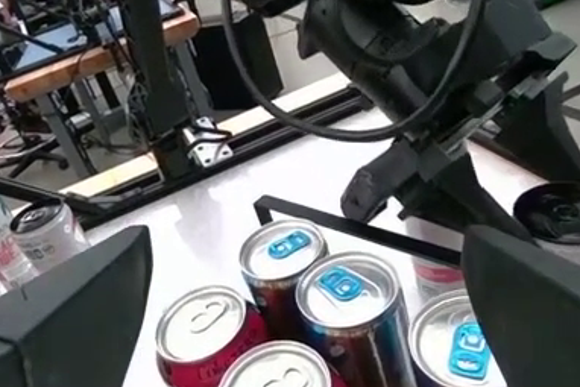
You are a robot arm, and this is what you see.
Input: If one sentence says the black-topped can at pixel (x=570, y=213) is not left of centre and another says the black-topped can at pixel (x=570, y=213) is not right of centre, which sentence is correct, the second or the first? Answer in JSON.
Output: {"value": "the first"}
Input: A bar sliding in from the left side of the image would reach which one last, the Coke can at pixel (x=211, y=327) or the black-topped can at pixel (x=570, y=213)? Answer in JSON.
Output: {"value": "the black-topped can"}
